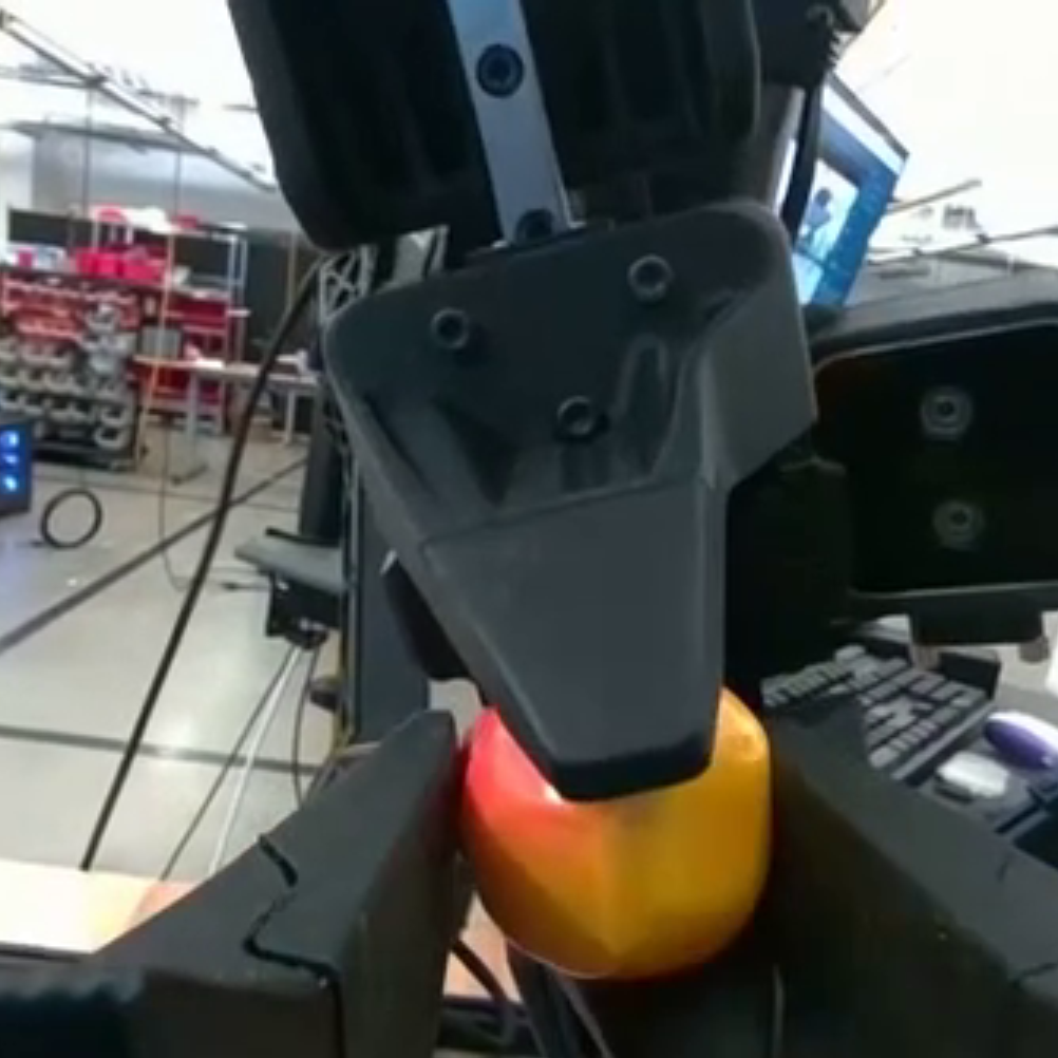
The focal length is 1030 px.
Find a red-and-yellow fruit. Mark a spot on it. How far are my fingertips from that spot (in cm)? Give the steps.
Where the fingertips would meet: pixel (604, 759), depth ≈ 11.0 cm
Red-and-yellow fruit: pixel (616, 841), depth ≈ 8.7 cm
Forward = object depth − fingertip depth = 8.7 − 11.0 = -2.3 cm
Right of the fingertips ≈ -0.1 cm
Down from the fingertips ≈ 0.3 cm
Distance = √(forward² + right² + down²) = √((-2.3)² + (-0.1)² + 0.3²) = 2.3 cm
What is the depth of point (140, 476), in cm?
558.3
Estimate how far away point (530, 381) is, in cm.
13.1
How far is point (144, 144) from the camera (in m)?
5.10
